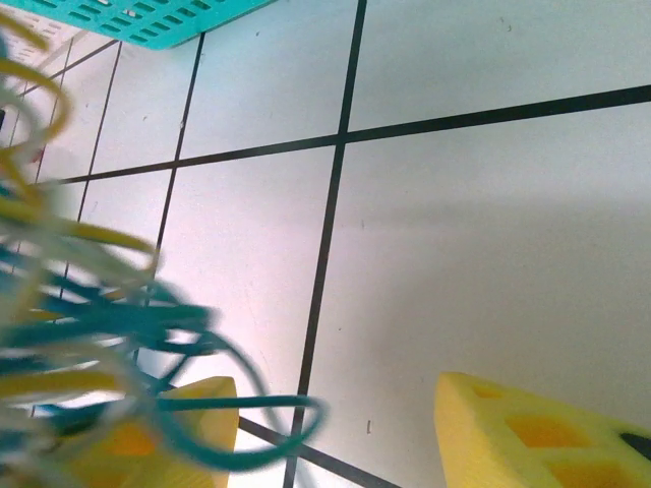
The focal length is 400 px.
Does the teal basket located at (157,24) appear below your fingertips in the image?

No.

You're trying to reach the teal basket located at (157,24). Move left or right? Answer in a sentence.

The teal basket is positioned to the gripper's left.

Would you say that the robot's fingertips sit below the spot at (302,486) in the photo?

No.

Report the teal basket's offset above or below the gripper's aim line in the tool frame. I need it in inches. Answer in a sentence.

In tool coordinates, the vertical delta from the gripper's pointing axis to the teal basket is 3.3 inches up.

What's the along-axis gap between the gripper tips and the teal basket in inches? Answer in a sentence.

Projected onto the approach axis, the distance from the fingertips to the teal basket comes to 5.9 inches.

